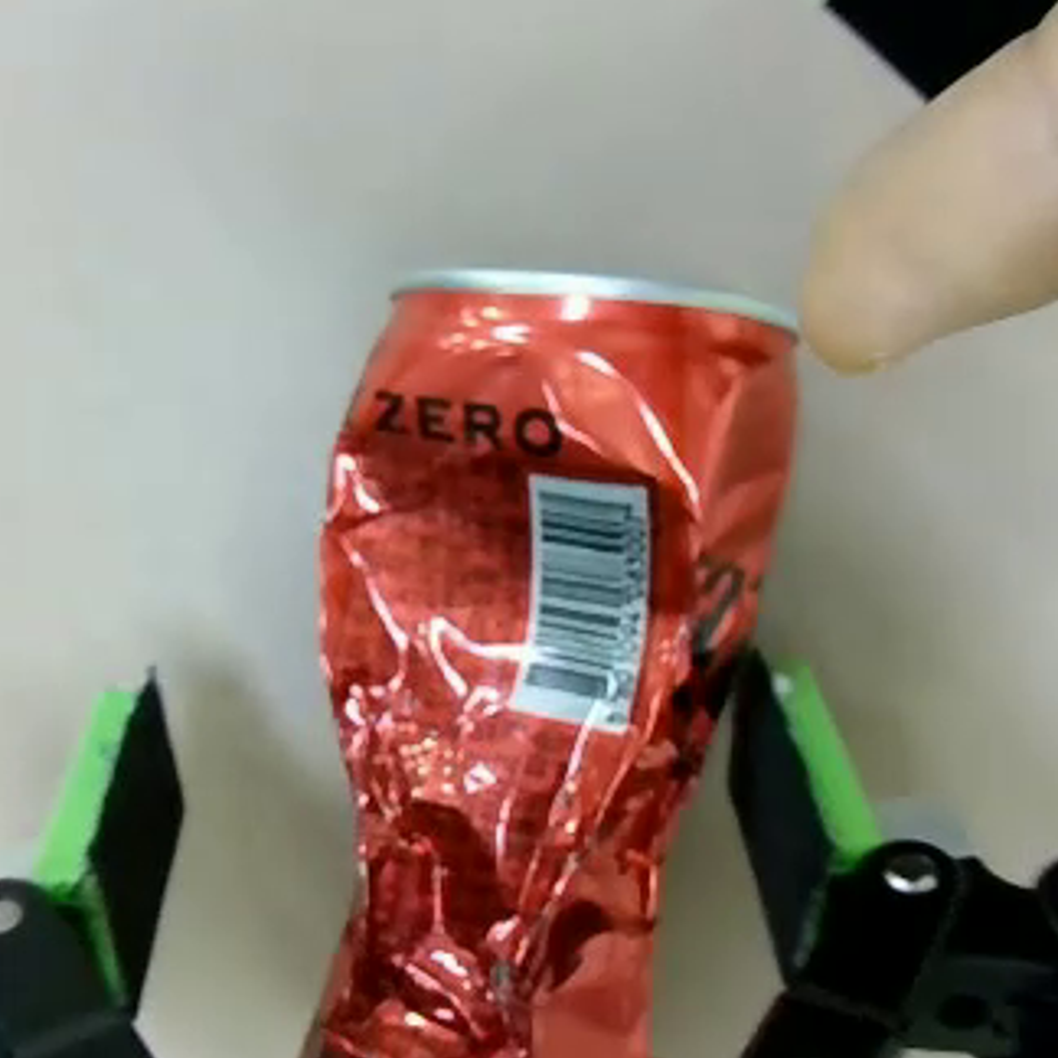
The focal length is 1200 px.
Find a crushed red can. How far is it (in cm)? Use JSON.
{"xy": [563, 458], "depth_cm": 11.9}
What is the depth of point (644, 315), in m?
0.118
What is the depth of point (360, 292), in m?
0.170
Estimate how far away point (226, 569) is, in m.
0.169
